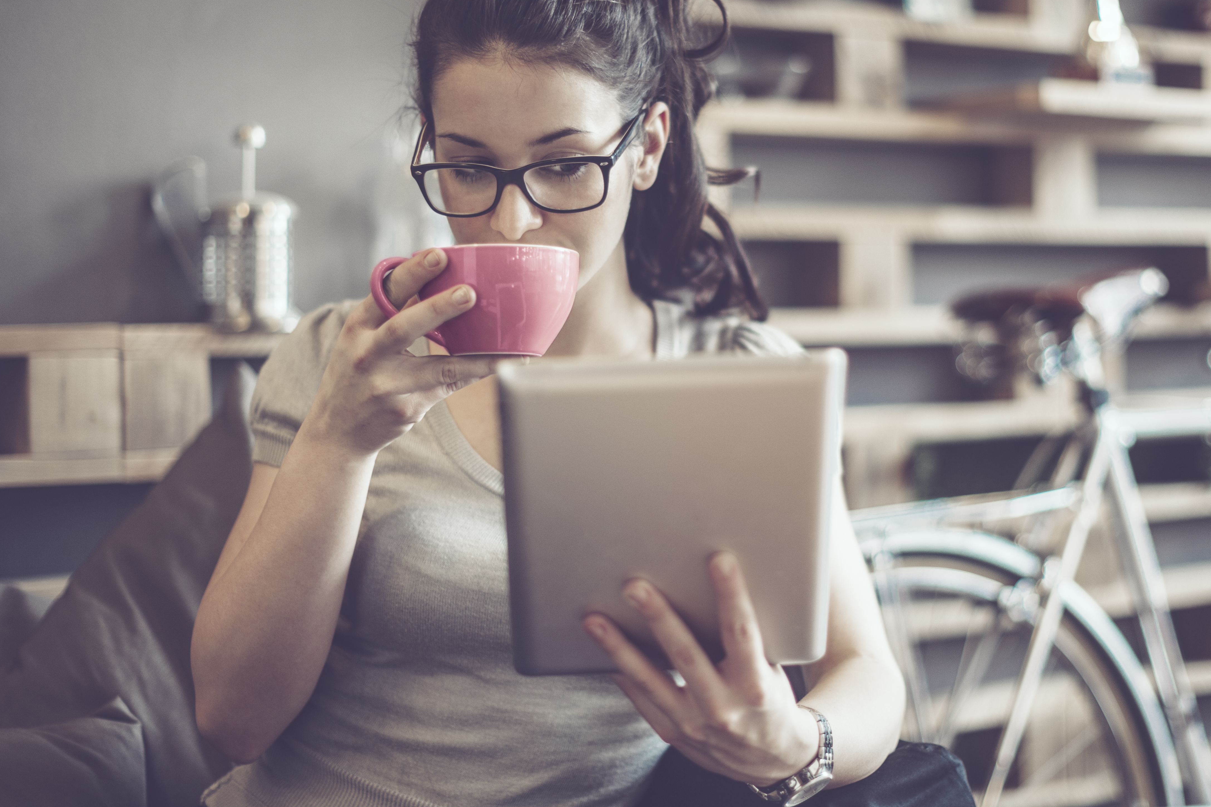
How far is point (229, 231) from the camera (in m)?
1.679
